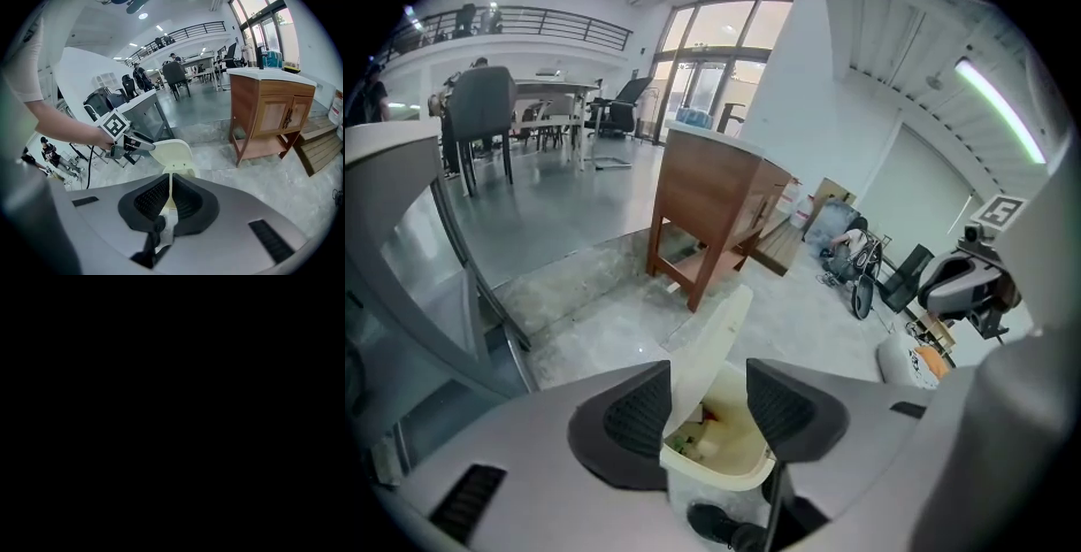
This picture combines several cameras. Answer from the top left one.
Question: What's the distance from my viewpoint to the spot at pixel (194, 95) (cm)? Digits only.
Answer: 166.0

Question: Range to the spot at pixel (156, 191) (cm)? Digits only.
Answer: 7.5

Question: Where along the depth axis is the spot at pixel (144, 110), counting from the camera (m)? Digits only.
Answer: 0.583

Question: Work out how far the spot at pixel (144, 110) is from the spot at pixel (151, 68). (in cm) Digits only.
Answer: 610.6

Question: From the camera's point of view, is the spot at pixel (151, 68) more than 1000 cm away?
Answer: No.

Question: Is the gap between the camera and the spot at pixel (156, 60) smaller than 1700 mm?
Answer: No.

